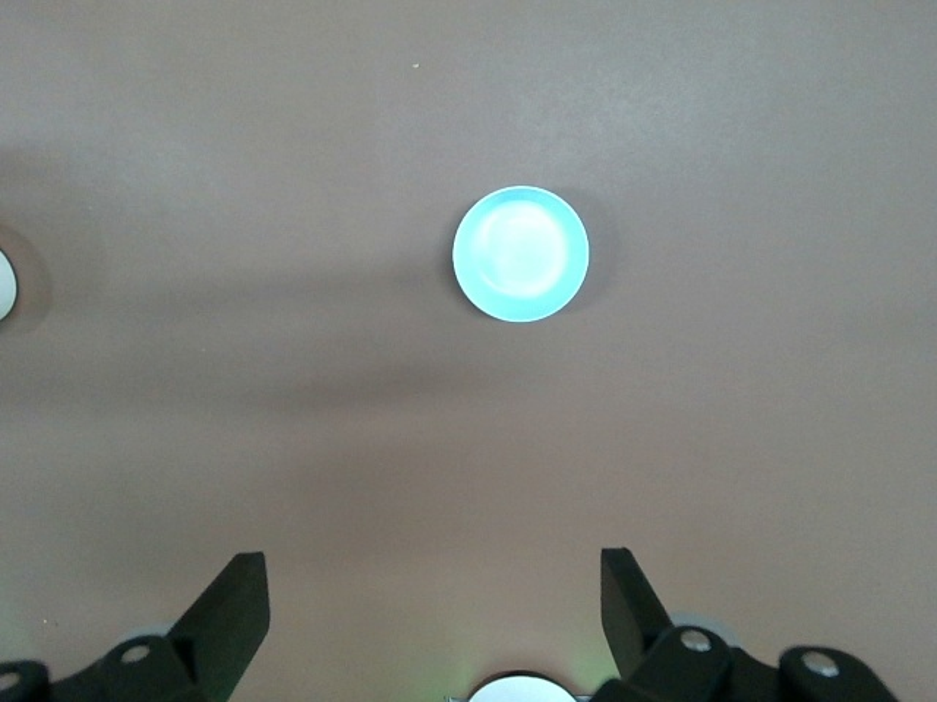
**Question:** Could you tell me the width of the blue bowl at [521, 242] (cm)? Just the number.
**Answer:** 12.4

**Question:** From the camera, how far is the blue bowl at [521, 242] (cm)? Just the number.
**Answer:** 53.4

